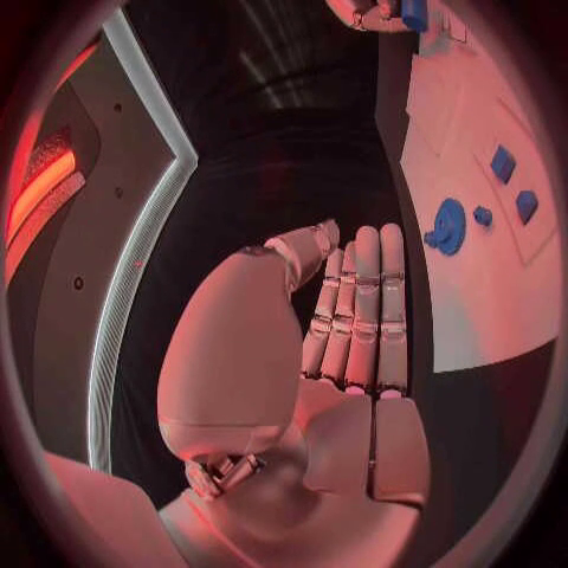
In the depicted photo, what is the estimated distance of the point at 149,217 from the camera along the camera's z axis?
1.075 metres

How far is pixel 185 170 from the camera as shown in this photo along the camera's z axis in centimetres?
138.9

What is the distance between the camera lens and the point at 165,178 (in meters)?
1.203

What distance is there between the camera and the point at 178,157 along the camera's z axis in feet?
4.340

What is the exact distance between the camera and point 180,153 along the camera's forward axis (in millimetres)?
1343

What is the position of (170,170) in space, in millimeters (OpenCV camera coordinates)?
(-1190, -942, 1256)

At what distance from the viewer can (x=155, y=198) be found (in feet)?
3.688

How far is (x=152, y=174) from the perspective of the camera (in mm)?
1095

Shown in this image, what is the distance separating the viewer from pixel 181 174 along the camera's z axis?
4.443ft

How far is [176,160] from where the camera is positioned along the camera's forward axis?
1.309 metres
